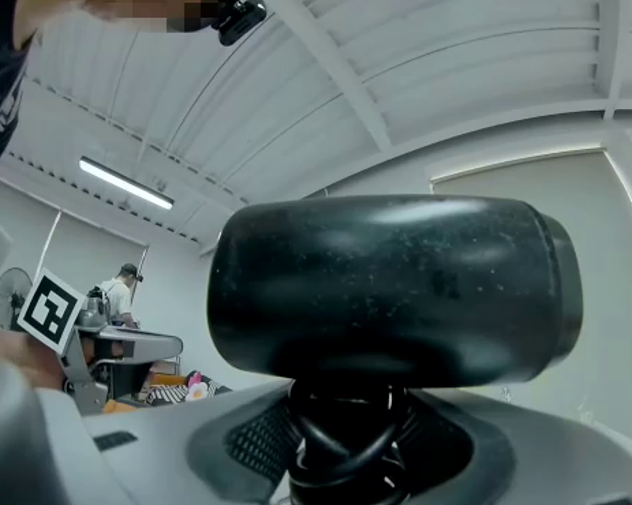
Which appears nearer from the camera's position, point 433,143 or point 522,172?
point 522,172

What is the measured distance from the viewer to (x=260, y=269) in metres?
0.07

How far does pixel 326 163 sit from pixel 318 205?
6.828 ft

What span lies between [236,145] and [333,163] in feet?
3.13

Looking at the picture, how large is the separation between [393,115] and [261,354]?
1.91 meters

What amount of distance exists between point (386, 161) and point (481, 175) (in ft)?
2.74

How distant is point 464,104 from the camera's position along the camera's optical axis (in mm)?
1183

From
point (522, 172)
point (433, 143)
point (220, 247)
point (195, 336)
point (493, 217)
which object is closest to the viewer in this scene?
point (493, 217)

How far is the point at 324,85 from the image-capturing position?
133.3 centimetres

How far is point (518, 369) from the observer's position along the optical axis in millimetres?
48

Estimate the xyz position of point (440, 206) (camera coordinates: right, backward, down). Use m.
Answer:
(0.044, -0.066, -0.018)

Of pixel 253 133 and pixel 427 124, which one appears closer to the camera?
pixel 427 124

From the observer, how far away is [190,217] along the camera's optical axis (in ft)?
9.80

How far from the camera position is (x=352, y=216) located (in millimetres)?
73

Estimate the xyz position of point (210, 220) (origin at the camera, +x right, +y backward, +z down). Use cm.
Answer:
(-158.2, -301.2, -49.5)

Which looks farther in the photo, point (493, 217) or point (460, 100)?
point (460, 100)

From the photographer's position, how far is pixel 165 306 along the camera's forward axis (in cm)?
306.4

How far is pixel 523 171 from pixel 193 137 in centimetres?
289.7

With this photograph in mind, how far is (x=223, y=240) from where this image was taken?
0.09 meters

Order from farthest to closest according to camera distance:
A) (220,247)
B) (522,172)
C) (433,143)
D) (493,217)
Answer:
(433,143)
(522,172)
(220,247)
(493,217)

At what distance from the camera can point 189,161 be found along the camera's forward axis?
81.77 inches

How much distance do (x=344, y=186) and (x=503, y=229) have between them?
2.08m

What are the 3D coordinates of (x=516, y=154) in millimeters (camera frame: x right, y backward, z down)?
(1518, -1097, -826)
